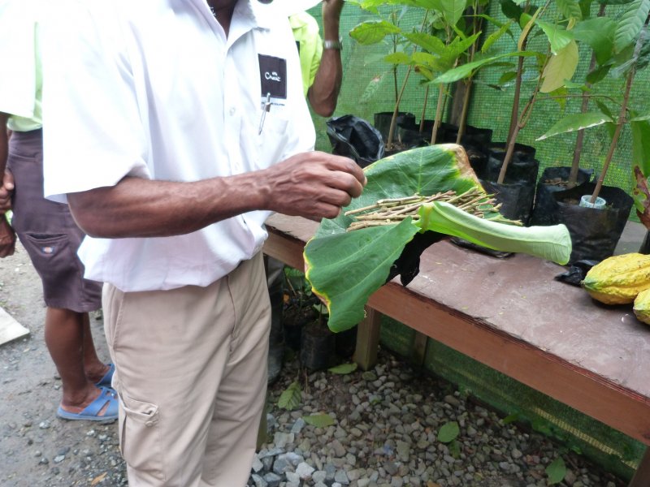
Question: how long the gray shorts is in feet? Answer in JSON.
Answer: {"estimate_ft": 1.5}

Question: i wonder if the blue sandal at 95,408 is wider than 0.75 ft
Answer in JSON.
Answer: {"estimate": false}

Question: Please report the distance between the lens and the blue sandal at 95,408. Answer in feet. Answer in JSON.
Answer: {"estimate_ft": 5.6}

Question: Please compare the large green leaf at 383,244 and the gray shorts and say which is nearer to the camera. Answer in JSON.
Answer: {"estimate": "large green leaf"}

